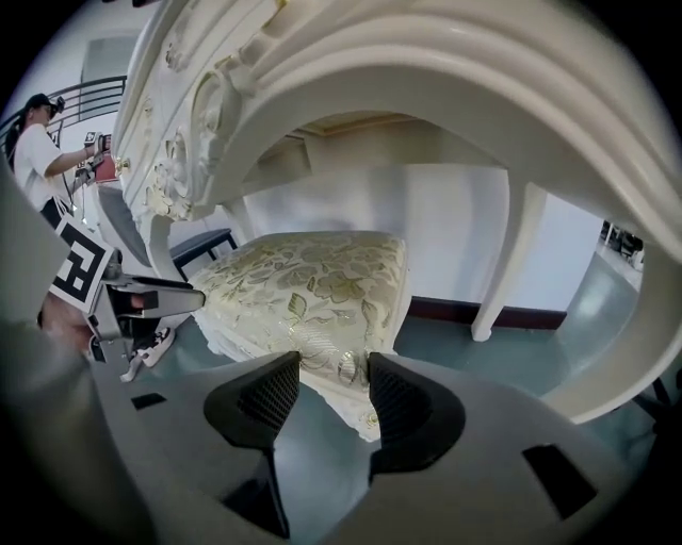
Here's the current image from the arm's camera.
The distance from the camera to point (459, 256) is 42 centimetres.
Relative to the camera, point (252, 202) sits at a depth of 61 centimetres.
The distance between the camera and point (406, 220) comes out to 44 centimetres.
The estimated depth of point (473, 216) from the camera is 35 centimetres.
From where the picture was taken, point (236, 210) is about 56 centimetres away.
